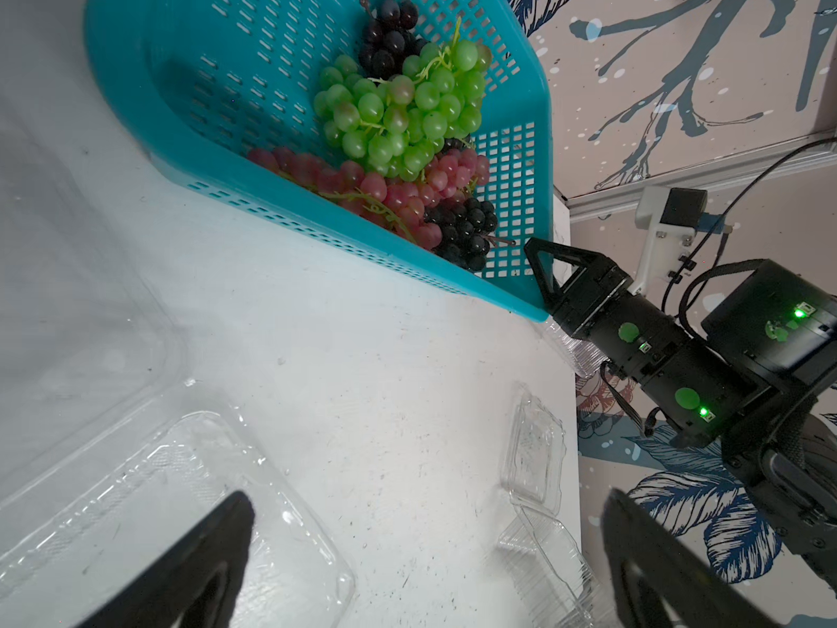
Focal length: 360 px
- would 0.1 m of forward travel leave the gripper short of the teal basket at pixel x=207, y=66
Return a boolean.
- True
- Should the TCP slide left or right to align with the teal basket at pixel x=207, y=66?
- Left
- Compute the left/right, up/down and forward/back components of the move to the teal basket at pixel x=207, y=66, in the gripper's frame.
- 0.133 m left, 0.112 m up, 0.193 m forward
